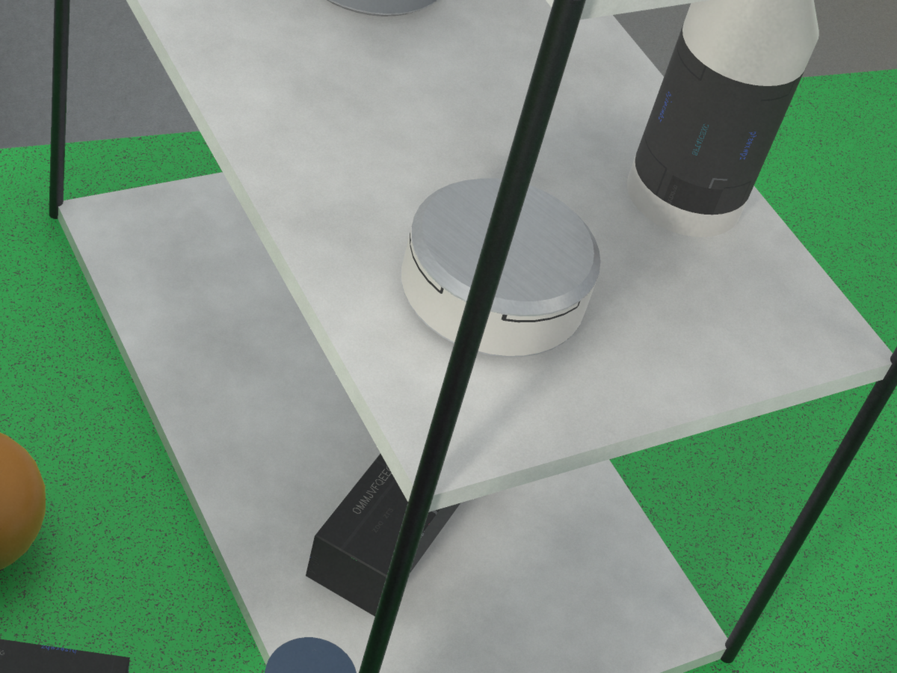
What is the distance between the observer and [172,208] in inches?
43.11

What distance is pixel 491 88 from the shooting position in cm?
84.6

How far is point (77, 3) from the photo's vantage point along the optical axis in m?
2.535

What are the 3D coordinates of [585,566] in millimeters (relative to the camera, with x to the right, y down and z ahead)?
(80, 134, 959)

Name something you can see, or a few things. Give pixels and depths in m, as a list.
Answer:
- can (530, 277): 0.704 m

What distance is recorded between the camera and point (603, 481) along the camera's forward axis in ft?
3.300

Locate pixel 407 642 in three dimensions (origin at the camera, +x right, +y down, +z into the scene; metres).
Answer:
(-0.022, 0.168, 0.900)

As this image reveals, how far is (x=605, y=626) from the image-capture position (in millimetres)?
933

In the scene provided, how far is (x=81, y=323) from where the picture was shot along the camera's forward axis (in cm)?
102.6

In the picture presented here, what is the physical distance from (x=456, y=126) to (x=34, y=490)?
293mm

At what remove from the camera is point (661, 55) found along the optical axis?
2.742 metres

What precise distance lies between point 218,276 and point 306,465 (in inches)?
6.31

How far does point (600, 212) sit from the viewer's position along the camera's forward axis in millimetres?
796

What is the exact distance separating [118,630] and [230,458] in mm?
127

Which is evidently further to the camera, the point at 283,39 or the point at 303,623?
the point at 303,623

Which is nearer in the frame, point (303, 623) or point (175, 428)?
point (303, 623)

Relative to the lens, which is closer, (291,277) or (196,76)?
(291,277)

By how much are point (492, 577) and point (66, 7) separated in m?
0.414
